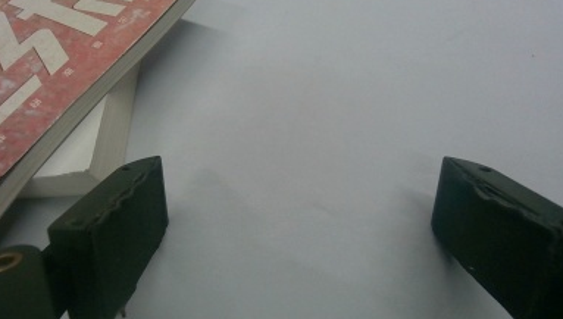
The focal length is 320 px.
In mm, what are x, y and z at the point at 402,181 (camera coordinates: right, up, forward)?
(41, -8, 111)

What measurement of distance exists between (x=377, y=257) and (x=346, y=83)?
69 mm

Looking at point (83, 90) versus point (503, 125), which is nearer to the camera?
point (83, 90)

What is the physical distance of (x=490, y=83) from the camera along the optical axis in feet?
0.435

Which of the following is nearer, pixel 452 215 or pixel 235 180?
pixel 452 215

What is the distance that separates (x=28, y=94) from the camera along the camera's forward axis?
91mm

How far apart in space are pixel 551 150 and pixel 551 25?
0.071m

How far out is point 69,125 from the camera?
0.090m

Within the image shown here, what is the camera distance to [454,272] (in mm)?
97

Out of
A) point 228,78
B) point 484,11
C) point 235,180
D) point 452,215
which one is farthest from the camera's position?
point 484,11

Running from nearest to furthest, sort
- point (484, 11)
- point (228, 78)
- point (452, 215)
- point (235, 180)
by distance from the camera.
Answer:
point (452, 215)
point (235, 180)
point (228, 78)
point (484, 11)

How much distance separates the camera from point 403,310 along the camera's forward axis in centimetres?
9.2

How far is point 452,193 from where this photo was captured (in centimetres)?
8.2

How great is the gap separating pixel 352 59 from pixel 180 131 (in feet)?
0.255

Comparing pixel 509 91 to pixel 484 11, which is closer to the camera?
pixel 509 91

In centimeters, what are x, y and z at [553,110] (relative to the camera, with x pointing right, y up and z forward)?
(10.6, 1.9, 12.7)

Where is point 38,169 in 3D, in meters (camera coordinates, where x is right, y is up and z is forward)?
(-0.068, -0.003, 0.086)

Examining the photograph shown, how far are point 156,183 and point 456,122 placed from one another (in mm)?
109

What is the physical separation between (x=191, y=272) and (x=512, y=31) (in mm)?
170

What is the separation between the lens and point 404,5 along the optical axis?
15.4cm

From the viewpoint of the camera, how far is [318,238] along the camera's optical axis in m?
0.101

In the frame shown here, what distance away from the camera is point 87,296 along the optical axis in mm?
60

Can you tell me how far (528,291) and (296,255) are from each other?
0.055 metres
